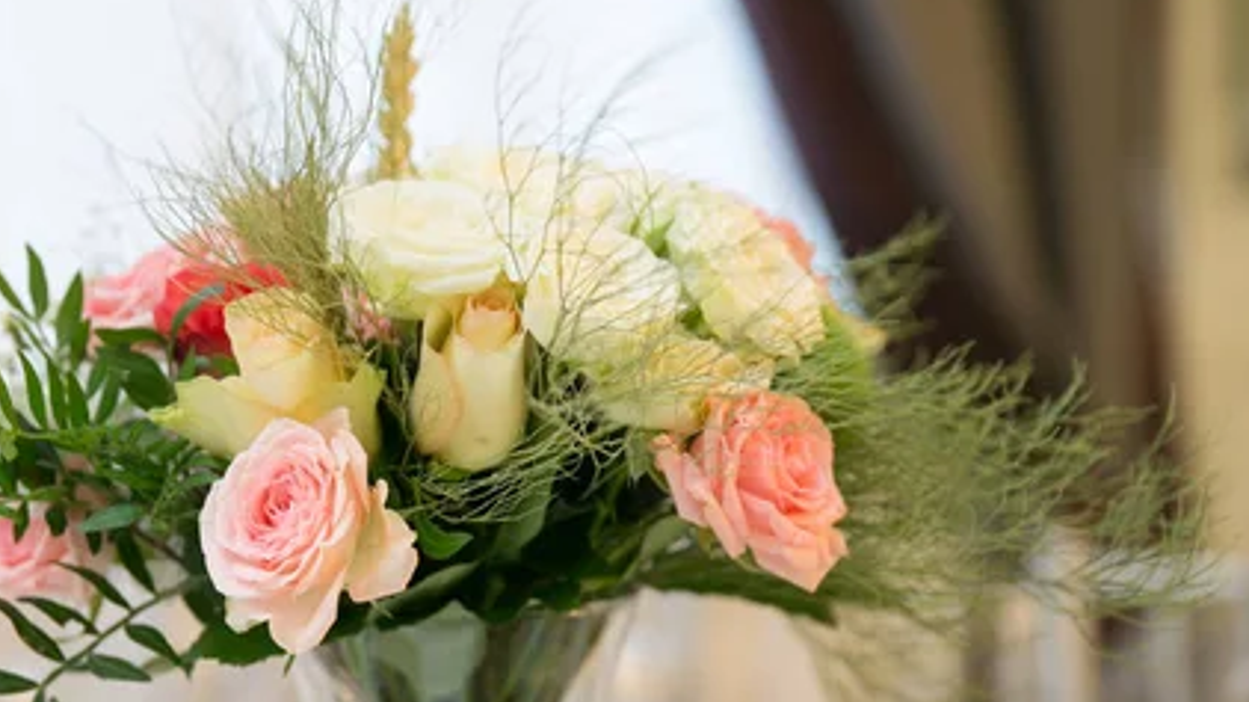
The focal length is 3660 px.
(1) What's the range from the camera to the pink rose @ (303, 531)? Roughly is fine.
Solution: From the lens, the pink rose @ (303, 531) is about 1.08 m away.
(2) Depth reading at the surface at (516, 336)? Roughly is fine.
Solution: By my estimate, the surface at (516, 336) is 1.11 m from the camera.
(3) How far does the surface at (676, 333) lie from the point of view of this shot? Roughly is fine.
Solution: In camera coordinates, the surface at (676, 333) has a depth of 1.12 m.
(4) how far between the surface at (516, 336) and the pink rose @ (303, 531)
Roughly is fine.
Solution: As the crow flies, the surface at (516, 336) to the pink rose @ (303, 531) is 0.09 m.
